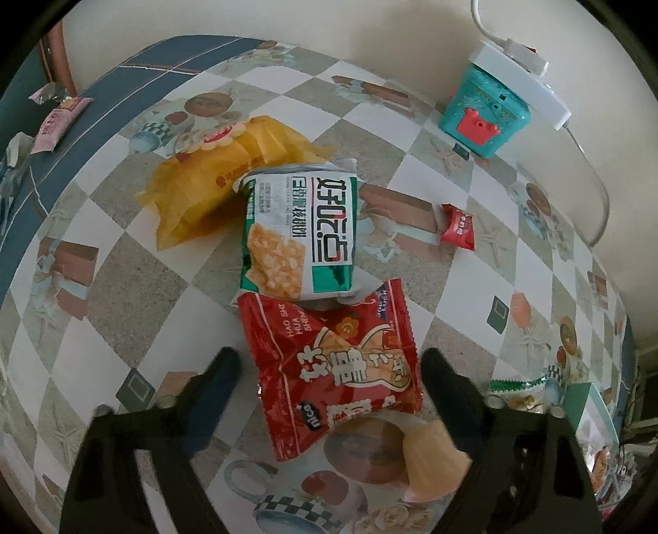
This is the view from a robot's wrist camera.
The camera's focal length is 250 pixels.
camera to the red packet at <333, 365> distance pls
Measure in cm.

Close to 9.1 centimeters.

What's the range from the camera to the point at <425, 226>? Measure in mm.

166 millimeters, roughly.

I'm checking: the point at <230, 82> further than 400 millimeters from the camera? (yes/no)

No

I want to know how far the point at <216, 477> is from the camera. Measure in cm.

It's roughly 9.4 centimeters from the lens.

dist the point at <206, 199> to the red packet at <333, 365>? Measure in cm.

About 9.6 centimeters, straight-line.

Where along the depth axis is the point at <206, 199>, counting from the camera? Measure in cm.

10.9 centimeters, roughly.

